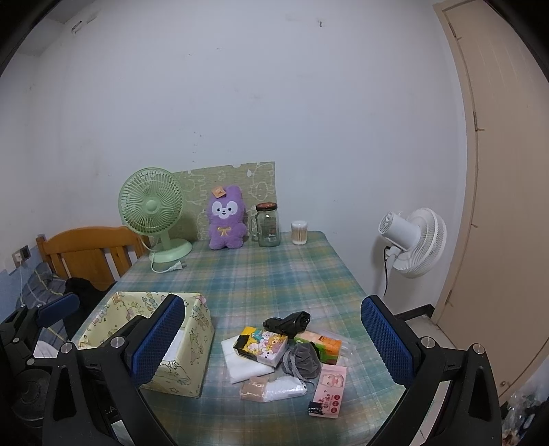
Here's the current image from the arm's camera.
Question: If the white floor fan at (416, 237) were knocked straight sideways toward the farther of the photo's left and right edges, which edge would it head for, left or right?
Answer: left

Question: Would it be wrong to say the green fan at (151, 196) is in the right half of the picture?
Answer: yes

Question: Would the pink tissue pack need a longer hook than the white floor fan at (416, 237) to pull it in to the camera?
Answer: no

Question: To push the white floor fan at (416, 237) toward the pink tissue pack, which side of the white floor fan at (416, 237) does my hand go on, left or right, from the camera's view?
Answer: right

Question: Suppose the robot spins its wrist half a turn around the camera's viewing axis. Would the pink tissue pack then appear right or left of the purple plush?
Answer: left

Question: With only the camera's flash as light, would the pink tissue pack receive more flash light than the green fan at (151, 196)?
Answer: yes

